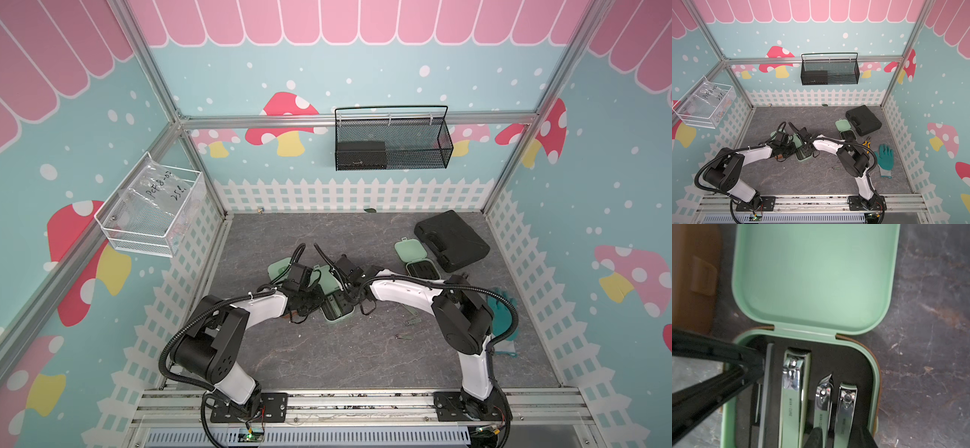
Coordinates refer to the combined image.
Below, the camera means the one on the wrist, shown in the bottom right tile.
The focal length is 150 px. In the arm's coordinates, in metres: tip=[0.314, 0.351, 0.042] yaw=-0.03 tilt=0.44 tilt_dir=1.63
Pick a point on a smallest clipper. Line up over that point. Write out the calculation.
Smallest clipper: pixel (844, 417)
Where the gripper would land: (843, 422)
Error right in the picture ≈ 0.001 m
Error up in the picture ≈ 0.004 m
Picture right, in the arm's axes = (cos(yaw), sin(yaw)) = (cos(-0.03), sin(-0.03)) = (1.000, -0.030)
Picture up, in the arm's axes = (-sin(yaw), cos(yaw)) = (0.030, 1.000)
Move = error right × picture right + error up × picture up = 0.001 × (1.000, -0.030) + 0.004 × (0.030, 1.000) = (0.001, 0.004) m
Target = tip + move = (0.314, 0.351) + (0.001, 0.004) = (0.315, 0.355) m
Length of the move = √(0.001² + 0.004²) = 0.004 m
Lined up before moving (within 0.02 m)? 0.004 < 0.02, so yes
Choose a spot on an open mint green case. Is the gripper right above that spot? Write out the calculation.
Open mint green case: pixel (807, 282)
Where the gripper would land: (843, 422)
Error right in the picture ≈ -0.029 m
Error up in the picture ≈ 0.101 m
Picture right, in the arm's axes = (cos(yaw), sin(yaw)) = (cos(-0.03), sin(-0.03)) = (1.000, -0.030)
Picture up, in the arm's axes = (-sin(yaw), cos(yaw)) = (0.030, 1.000)
Move = error right × picture right + error up × picture up = -0.029 × (1.000, -0.030) + 0.101 × (0.030, 1.000) = (-0.026, 0.102) m
Target = tip + move = (0.314, 0.351) + (-0.026, 0.102) = (0.288, 0.453) m
Length of the move = √((-0.026)² + 0.102²) = 0.105 m
Lined up (within 0.02 m)? 0.105 ≥ 0.02, so no
